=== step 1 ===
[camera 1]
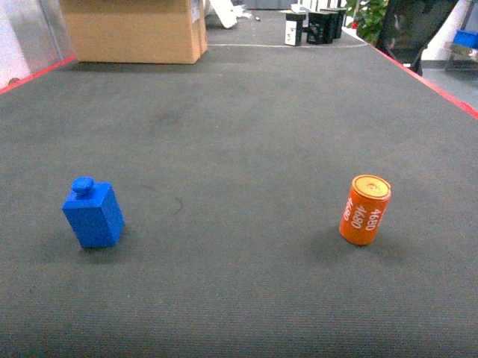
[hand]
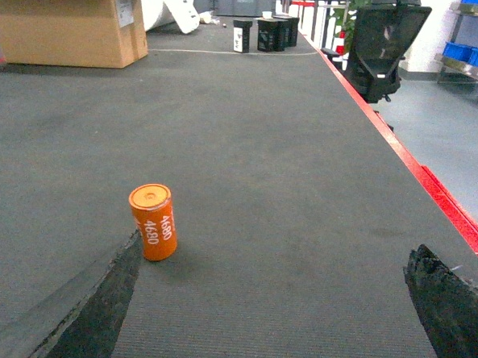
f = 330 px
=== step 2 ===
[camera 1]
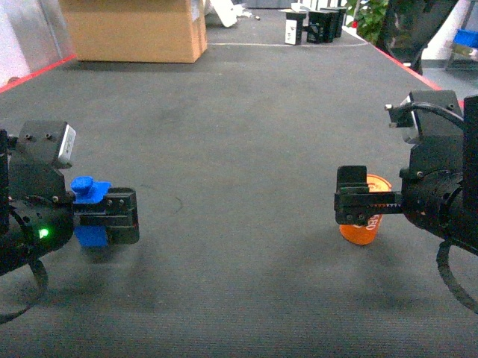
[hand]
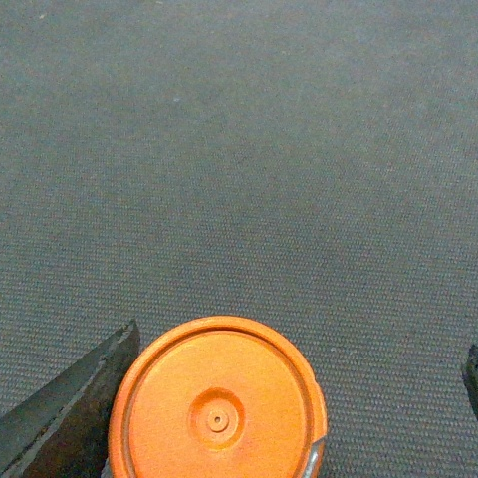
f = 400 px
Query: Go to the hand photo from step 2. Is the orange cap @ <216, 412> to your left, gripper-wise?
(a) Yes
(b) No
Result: a
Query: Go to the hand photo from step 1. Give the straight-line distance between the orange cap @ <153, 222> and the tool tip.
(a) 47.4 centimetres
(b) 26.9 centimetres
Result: b
